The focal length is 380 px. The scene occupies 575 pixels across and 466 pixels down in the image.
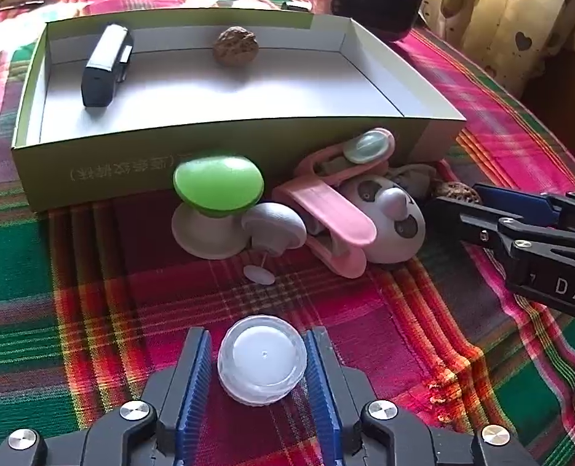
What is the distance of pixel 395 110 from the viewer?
0.849 feet

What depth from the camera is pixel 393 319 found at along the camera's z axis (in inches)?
5.93

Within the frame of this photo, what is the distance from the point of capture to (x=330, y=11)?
321mm

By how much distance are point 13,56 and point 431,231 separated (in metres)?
0.311

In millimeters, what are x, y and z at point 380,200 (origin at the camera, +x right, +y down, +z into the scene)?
(41, -14, 163)

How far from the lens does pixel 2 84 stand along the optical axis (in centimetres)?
18.7

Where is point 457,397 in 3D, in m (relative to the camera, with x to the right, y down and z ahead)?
(0.070, 0.066, 0.133)

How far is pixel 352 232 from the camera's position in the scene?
0.469 feet

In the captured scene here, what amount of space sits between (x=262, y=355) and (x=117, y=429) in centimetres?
5.3

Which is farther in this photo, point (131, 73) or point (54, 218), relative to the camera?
point (131, 73)

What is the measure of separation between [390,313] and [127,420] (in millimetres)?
113

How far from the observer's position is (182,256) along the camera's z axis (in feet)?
0.475

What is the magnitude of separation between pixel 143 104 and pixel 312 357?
0.167 meters

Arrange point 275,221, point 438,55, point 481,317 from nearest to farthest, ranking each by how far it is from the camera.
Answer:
point 275,221 → point 481,317 → point 438,55

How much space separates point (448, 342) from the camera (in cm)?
15.0

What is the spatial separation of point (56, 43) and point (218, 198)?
186 millimetres

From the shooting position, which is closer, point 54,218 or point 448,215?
point 54,218

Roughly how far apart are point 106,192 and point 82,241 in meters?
0.024

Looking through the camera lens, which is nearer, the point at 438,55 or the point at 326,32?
the point at 326,32

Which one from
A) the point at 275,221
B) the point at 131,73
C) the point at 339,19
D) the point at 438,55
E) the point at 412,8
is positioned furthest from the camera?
the point at 438,55

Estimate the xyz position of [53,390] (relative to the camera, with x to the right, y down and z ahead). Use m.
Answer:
(-0.076, 0.052, 0.100)

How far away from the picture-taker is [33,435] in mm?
59

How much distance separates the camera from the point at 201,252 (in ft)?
0.479
